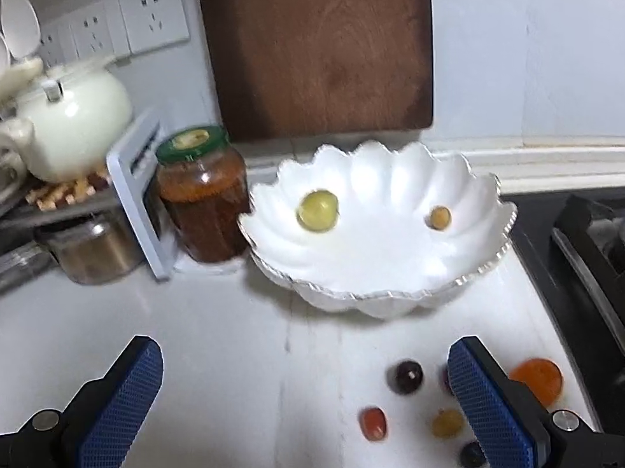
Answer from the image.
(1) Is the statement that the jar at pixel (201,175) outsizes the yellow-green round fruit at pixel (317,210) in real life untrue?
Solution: no
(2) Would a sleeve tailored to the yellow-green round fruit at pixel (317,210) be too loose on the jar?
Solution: no
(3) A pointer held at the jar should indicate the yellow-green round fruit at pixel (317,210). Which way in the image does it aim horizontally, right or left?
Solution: right
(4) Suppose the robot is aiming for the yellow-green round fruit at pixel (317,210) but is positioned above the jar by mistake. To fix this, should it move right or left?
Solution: right
